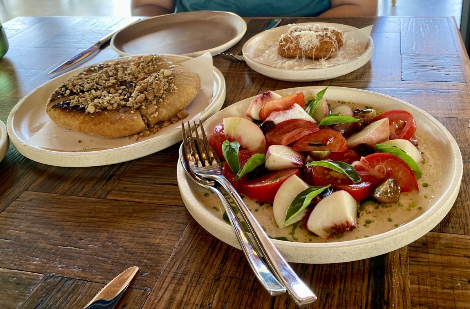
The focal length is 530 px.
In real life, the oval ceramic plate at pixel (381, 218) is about 24.0cm long.
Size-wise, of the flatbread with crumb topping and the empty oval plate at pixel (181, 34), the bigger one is the empty oval plate.
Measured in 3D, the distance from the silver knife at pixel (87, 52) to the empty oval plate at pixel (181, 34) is 15.4cm.
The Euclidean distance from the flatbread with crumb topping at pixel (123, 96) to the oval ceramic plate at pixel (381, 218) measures 33.5cm.
